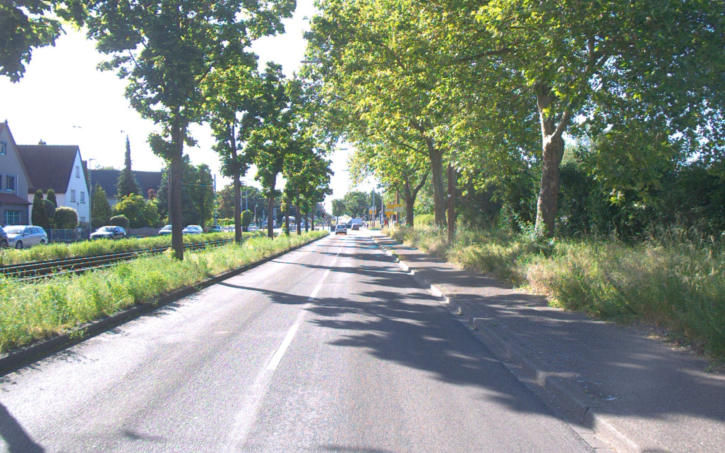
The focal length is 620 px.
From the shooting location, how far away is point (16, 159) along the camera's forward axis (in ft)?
184

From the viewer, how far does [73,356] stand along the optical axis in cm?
727

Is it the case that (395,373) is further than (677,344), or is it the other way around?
(677,344)

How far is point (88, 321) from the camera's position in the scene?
905 cm

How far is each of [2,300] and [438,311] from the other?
22.1 ft

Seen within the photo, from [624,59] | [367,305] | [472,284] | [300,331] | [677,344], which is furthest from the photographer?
[472,284]

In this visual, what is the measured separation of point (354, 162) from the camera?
57.7 m

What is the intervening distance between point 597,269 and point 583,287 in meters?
0.39

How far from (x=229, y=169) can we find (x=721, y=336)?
2374 cm

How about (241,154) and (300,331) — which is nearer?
(300,331)

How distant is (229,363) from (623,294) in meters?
5.66

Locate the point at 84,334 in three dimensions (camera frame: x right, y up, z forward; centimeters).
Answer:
(-371, -138, 841)

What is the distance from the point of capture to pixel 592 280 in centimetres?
1015

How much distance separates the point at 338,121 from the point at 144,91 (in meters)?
18.9

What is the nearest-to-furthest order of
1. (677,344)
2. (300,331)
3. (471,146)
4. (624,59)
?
(677,344), (300,331), (624,59), (471,146)

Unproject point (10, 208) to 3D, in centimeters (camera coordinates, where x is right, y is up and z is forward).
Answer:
(-2922, 139, 5218)

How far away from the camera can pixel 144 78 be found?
15670 mm

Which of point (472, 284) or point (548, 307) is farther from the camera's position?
point (472, 284)

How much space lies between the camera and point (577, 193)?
92.9 feet

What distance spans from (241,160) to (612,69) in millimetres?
19524

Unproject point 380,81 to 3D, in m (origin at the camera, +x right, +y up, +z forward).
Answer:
(0.54, 4.09, 18.51)

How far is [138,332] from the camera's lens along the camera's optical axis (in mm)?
9023

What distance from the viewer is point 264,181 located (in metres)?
36.9
